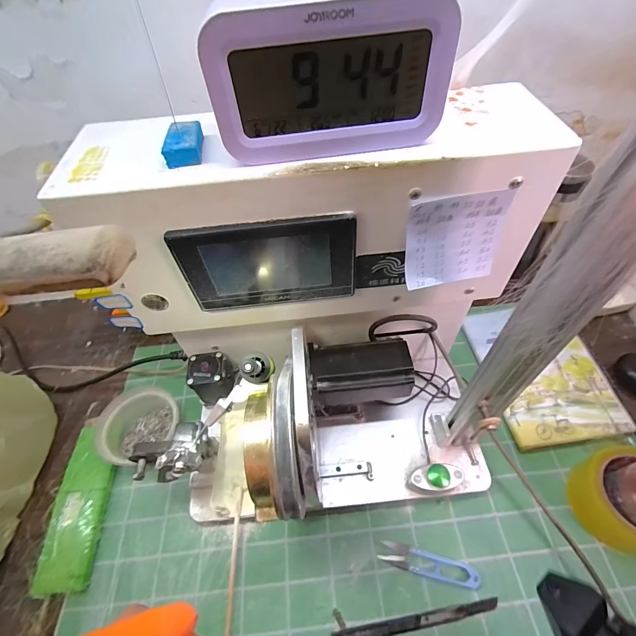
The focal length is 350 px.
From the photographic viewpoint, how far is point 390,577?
0.367 m

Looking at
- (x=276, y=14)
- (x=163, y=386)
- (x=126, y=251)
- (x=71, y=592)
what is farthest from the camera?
(x=163, y=386)

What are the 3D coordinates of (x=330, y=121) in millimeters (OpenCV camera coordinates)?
(7, -120, 212)

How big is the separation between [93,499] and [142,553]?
9.3 centimetres

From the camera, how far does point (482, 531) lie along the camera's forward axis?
0.386 meters

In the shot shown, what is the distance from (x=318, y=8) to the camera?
17.0 cm

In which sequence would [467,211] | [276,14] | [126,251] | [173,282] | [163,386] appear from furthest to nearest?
[163,386], [173,282], [467,211], [276,14], [126,251]

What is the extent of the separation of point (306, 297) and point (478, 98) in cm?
20.4

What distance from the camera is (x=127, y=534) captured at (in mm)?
412

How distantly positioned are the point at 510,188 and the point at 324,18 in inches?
6.25

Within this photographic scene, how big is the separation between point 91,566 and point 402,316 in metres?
0.444

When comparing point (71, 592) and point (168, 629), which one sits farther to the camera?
point (71, 592)

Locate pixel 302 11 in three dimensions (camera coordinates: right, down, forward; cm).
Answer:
(-0.7, -15.0, 17.0)

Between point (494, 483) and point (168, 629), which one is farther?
point (494, 483)

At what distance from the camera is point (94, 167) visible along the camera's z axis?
0.240 metres

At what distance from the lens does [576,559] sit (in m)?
0.354

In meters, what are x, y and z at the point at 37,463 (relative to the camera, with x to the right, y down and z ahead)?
(-0.387, 0.200, 0.481)

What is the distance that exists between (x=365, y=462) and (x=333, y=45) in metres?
0.396

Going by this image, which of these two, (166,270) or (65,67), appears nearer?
(166,270)

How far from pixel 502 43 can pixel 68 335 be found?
2.524 ft

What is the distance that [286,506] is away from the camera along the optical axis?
10.56 inches

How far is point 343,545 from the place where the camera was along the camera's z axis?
38.8cm

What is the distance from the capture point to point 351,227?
0.252 meters
